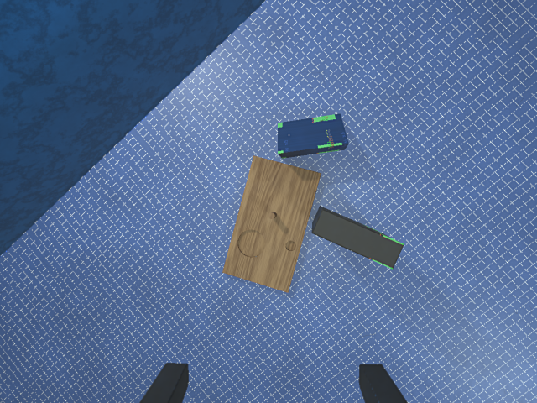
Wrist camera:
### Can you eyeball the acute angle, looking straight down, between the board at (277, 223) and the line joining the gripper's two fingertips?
roughly 75°

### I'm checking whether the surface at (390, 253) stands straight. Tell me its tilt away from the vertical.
roughly 90°

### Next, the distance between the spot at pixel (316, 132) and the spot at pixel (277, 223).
roughly 0.104 m

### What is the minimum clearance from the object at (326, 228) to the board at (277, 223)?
roughly 0.005 m

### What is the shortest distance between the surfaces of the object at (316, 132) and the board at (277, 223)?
roughly 0.005 m

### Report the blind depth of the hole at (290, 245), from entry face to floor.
roughly 0.004 m

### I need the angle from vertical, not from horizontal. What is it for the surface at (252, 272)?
roughly 90°

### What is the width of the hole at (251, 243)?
roughly 0.030 m

